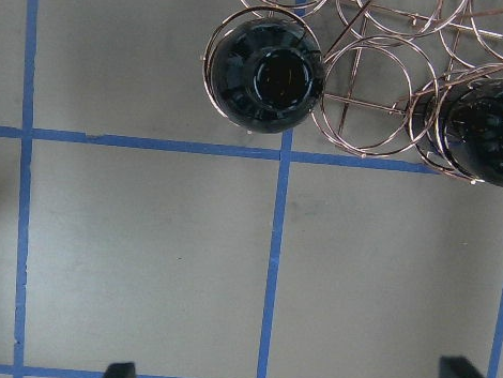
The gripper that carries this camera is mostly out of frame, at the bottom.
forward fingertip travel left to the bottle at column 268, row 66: 5.7 centimeters
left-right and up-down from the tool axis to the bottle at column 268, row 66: 0.4 centimeters to the left and 10.4 centimeters up
